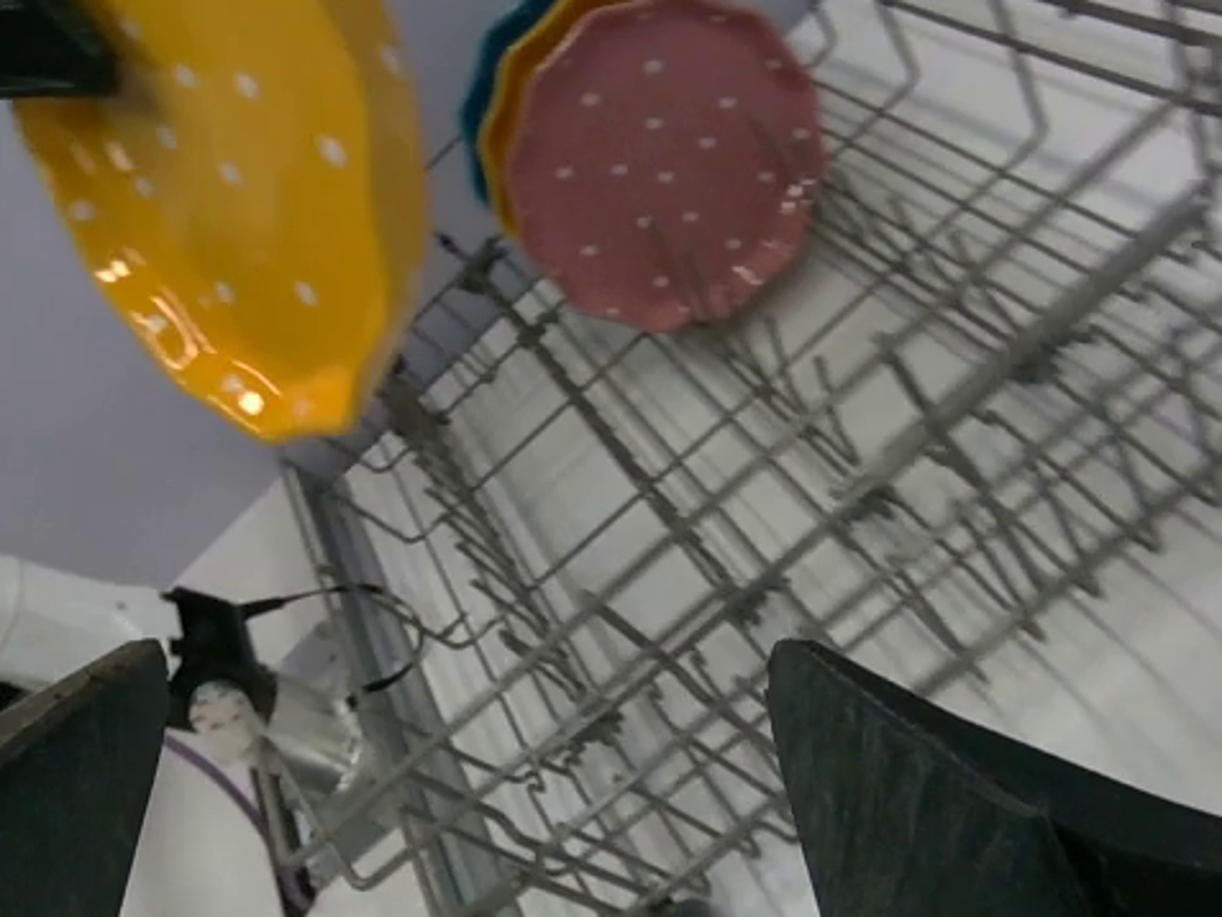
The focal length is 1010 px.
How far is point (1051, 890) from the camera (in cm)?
7.5
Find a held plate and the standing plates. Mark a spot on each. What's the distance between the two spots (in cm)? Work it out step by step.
Held plate: pixel (221, 126), depth: about 25.7 cm
Standing plates: pixel (667, 152), depth: about 59.6 cm
Offset in the image plane: about 21.0 cm
Depth offset = 59.6 - 25.7 = 33.9 cm
Total distance = sqrt(offset in the image plane^2 + depth offset^2) = sqrt(21.0^2 + 33.9^2) = 39.9 cm
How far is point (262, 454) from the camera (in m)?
0.90
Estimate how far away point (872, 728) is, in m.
0.11
